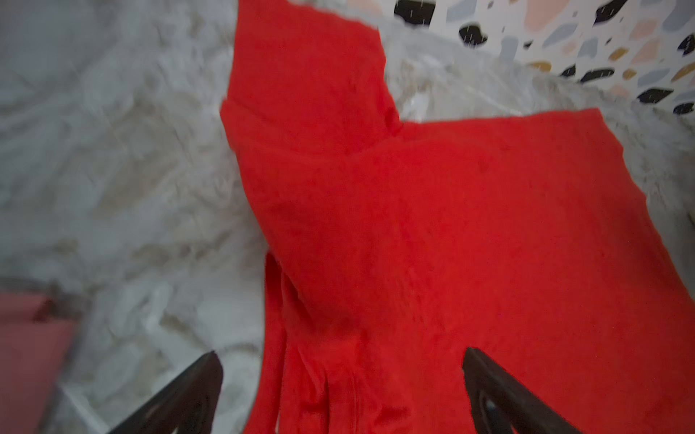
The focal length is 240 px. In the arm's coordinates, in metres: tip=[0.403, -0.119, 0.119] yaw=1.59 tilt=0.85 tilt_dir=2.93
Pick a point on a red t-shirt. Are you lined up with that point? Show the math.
Red t-shirt: pixel (450, 237)
Spot straight below the gripper: (306, 347)
Offset right in the picture ≈ 0.141 m
Offset up in the picture ≈ 0.091 m
Picture right, in the arm's axes = (cos(yaw), sin(yaw)) = (cos(1.59), sin(1.59)) = (-0.019, 1.000)
Picture up, in the arm's axes = (-sin(yaw), cos(yaw)) = (-1.000, -0.019)
Move = offset right × picture right + offset up × picture up = 0.141 × (-0.019, 1.000) + 0.091 × (-1.000, -0.019) = (-0.094, 0.139) m
Target = tip + move = (0.403, -0.119) + (-0.094, 0.139) = (0.309, 0.020) m
Distance to move = √((-0.094)² + 0.139²) = 0.168 m
Lined up (within 0.02 m)? 0.168 ≥ 0.02, so no
